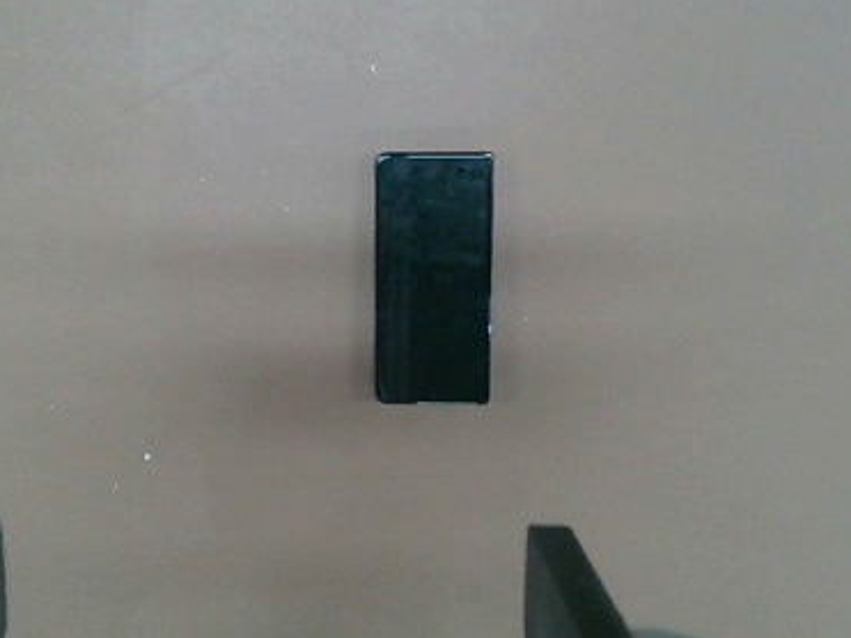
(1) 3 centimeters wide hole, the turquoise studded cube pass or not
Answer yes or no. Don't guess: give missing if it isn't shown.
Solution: missing
